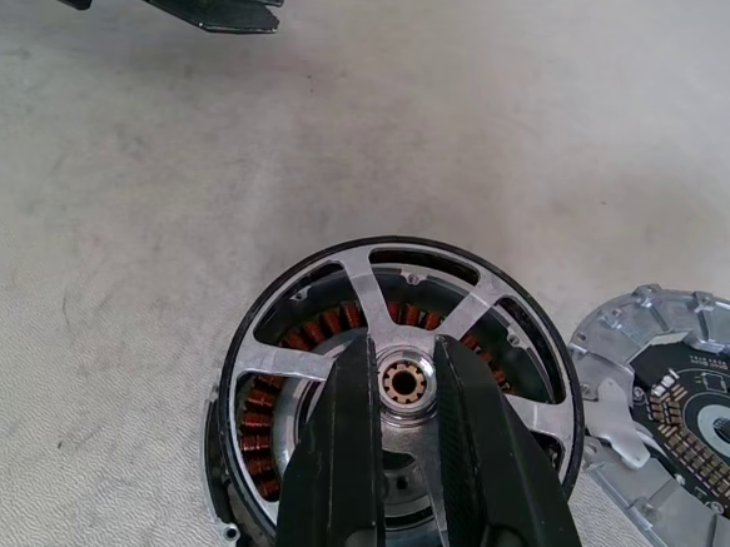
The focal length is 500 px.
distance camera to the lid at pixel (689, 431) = 5.1 inches.
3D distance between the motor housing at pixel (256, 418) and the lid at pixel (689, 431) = 4.4 inches.
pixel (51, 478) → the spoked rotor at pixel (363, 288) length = 3.8 inches.
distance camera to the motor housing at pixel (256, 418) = 4.1 inches.
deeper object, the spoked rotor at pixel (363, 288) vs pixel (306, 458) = The spoked rotor at pixel (363, 288).
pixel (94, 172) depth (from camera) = 7.0 inches.
